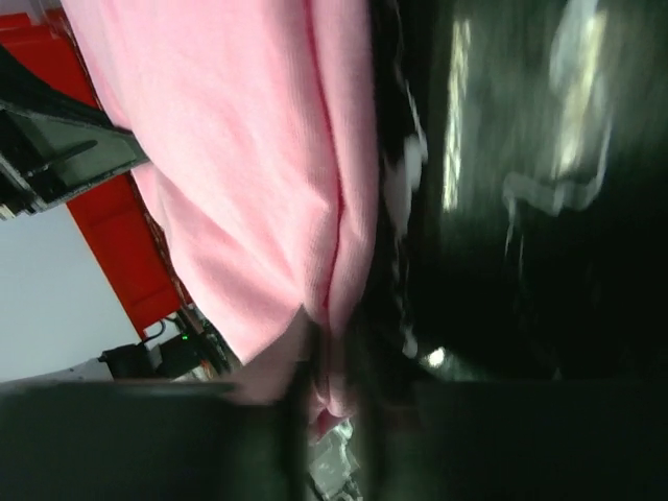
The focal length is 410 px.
Looking at this photo, what's the depth of point (x=296, y=29)? Give it in mm. Don't use digits.
Answer: Ninety-two millimetres.
checking depth order, point (x=275, y=276) or point (x=591, y=228) nearer the camera?
Answer: Point (x=591, y=228).
Need depth of point (x=46, y=352) from the camera. Give it in mm. Don't use digits.
Answer: Eight hundred forty-one millimetres.
Depth to point (x=440, y=130), please. Give it in mm. Don't use digits.
Answer: Eighty-five millimetres.
